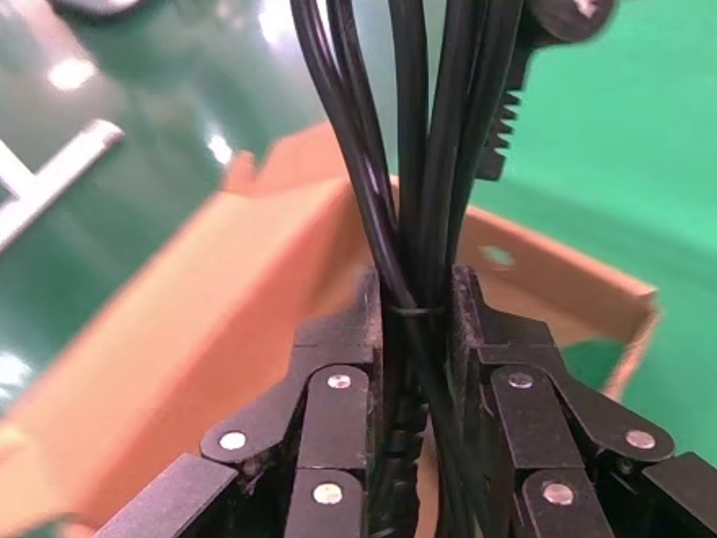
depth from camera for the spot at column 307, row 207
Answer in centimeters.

42.1 centimeters

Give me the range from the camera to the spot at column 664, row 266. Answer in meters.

0.387 meters

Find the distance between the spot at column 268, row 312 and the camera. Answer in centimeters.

40.9 centimeters

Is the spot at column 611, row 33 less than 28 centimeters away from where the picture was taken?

no

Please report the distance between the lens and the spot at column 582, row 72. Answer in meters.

0.476 meters

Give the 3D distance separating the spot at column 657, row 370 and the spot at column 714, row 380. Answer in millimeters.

27 millimeters

